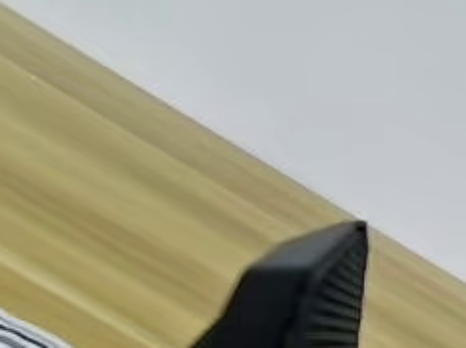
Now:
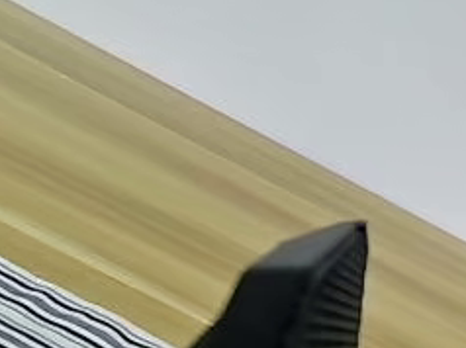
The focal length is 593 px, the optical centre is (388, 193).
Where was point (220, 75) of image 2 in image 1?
[197, 84]
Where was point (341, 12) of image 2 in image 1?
[323, 30]
